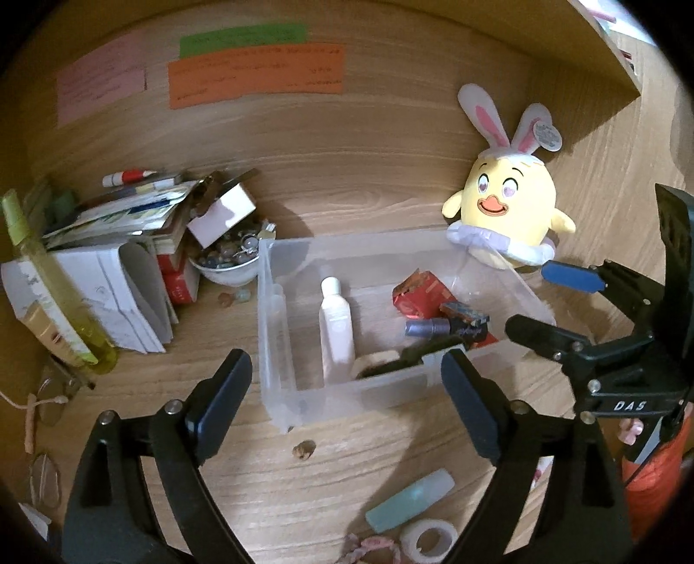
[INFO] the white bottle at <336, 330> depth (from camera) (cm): 25.1
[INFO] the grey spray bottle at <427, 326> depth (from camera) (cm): 24.5
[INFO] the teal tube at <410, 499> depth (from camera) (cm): 14.1
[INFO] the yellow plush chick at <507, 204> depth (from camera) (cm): 29.3
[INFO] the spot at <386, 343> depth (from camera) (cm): 26.4
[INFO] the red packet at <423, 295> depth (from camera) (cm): 27.6
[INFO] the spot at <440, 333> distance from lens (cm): 24.0
